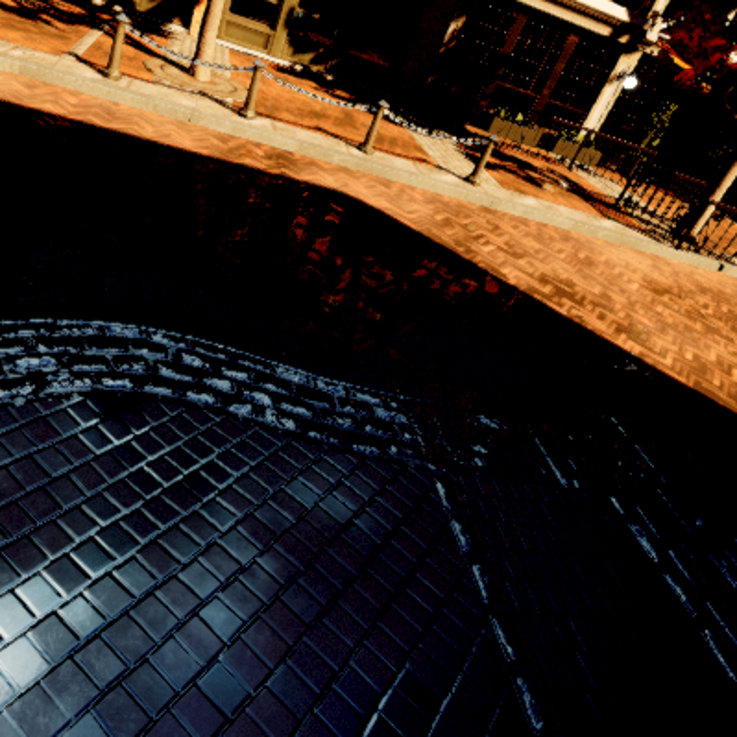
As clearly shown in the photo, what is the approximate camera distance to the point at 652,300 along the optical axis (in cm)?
883

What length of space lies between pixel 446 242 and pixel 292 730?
20.3 ft

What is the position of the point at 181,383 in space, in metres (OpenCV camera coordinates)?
(-1.19, 0.08, 3.67)

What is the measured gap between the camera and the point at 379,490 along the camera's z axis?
11.6 feet

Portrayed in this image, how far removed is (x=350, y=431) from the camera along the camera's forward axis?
3.80m

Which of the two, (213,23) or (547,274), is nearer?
(547,274)

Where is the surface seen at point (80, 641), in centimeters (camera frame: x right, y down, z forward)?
(-111, 103, 232)

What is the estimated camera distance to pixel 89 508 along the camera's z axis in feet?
9.19

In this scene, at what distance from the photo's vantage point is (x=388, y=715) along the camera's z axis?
258cm

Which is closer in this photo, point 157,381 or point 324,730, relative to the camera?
point 324,730

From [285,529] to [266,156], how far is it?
6162mm

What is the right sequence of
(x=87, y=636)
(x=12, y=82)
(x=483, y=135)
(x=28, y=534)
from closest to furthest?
(x=87, y=636) → (x=28, y=534) → (x=12, y=82) → (x=483, y=135)

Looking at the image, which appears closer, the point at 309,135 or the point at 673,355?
the point at 673,355

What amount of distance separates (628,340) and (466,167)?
5.23 meters

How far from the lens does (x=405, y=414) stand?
4160 mm

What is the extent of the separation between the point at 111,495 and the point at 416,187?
7.50m

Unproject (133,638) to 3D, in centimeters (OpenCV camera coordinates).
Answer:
(-93, 104, 239)

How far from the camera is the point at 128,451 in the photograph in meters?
3.15

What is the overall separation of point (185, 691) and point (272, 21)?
13.9 metres

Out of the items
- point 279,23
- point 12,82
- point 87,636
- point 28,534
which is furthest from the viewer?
point 279,23

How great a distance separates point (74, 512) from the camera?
2761 millimetres

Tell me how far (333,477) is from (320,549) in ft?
1.64

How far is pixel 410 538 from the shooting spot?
132 inches
